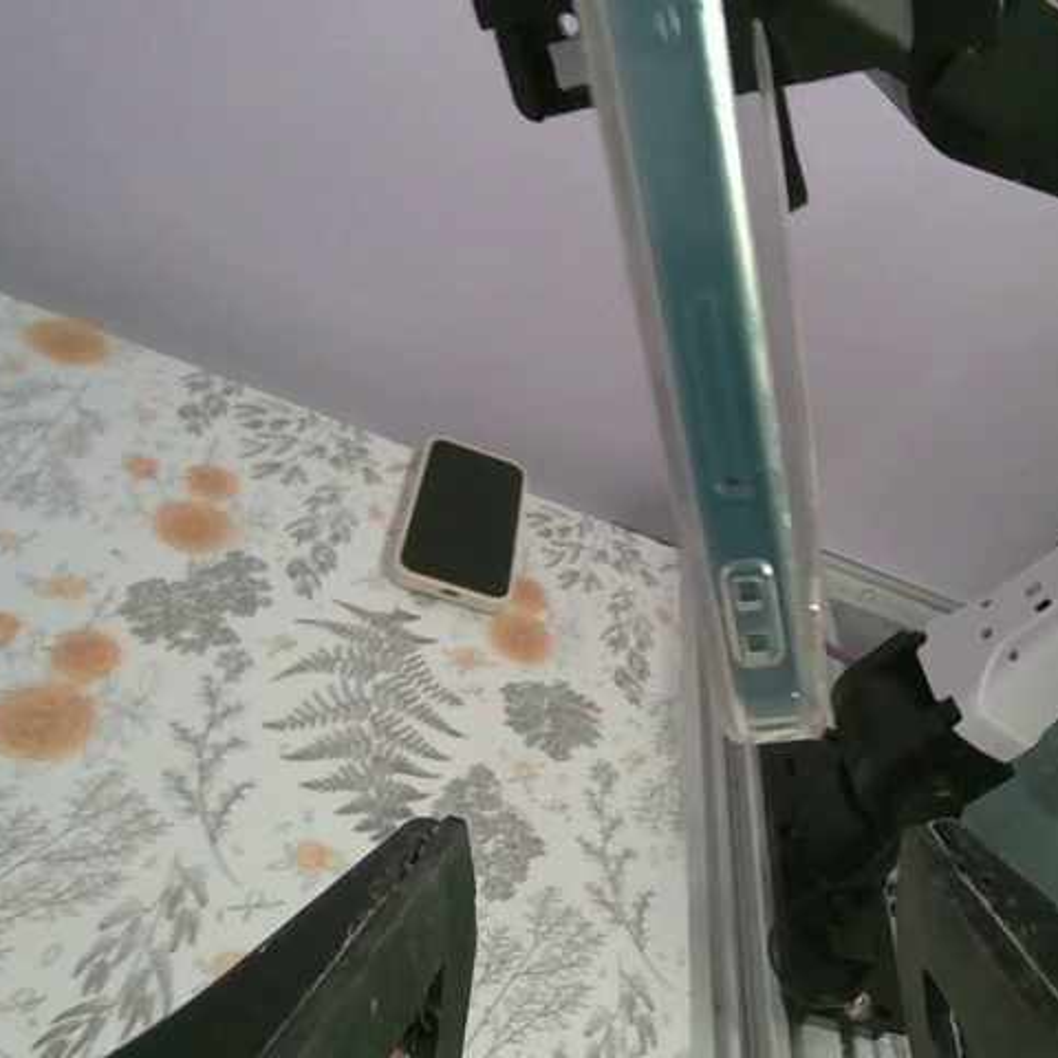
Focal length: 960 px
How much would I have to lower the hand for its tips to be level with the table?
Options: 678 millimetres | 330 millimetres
330 millimetres
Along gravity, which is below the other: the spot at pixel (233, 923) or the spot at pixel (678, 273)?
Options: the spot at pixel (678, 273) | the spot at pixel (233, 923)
the spot at pixel (233, 923)
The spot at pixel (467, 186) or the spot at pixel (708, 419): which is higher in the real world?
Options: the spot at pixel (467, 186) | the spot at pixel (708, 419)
the spot at pixel (708, 419)
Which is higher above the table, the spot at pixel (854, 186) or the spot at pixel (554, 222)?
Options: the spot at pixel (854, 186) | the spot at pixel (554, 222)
the spot at pixel (854, 186)
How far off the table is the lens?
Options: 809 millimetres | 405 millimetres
405 millimetres
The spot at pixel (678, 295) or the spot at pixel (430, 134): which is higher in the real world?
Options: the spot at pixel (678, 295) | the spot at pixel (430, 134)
the spot at pixel (678, 295)
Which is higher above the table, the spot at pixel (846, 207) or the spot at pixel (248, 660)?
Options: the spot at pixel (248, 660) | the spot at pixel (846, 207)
the spot at pixel (846, 207)
